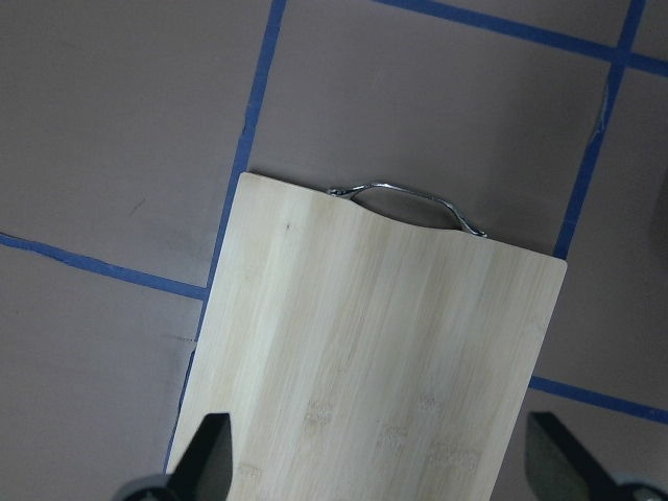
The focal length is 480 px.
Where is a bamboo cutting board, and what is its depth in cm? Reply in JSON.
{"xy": [370, 344], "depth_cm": 35.0}
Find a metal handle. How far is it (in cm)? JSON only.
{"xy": [337, 192], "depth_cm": 35.0}
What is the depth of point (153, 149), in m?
0.36
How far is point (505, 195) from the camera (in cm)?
34.7
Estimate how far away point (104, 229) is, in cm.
36.6
